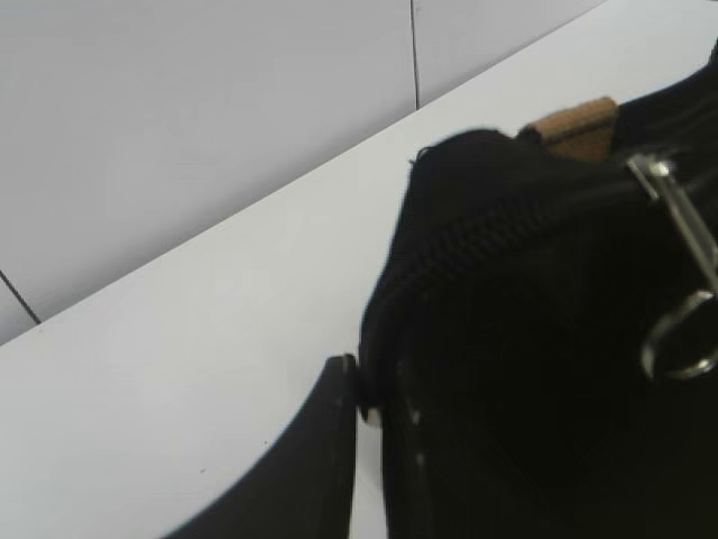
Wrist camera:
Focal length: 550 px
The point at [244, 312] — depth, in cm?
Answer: Roughly 36.0 cm.
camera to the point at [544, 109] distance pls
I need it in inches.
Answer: Roughly 20.3 in.
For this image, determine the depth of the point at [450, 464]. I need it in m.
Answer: Roughly 0.077 m.
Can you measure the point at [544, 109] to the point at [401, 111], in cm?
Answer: Roughly 13.4 cm.
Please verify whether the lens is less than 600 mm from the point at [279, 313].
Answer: Yep.
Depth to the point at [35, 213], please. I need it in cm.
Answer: Roughly 34.9 cm.
